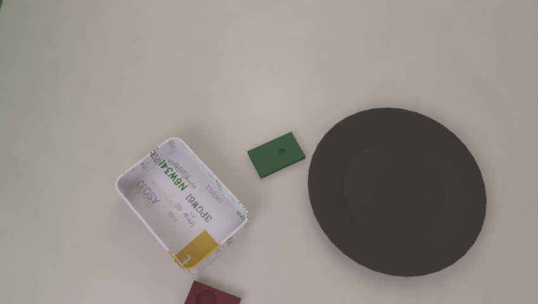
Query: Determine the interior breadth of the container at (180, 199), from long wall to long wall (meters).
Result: 0.112 metres.
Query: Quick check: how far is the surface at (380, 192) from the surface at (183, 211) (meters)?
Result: 0.302 metres.
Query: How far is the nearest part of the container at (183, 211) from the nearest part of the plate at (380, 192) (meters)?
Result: 0.093 metres.
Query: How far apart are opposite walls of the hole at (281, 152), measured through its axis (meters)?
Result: 0.011 metres.
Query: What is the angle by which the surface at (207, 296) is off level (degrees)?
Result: 0°.
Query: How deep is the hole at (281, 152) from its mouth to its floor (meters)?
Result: 0.004 metres.
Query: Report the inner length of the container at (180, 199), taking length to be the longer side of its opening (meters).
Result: 0.169 metres.
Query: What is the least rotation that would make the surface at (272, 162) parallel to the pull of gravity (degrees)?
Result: 90°.
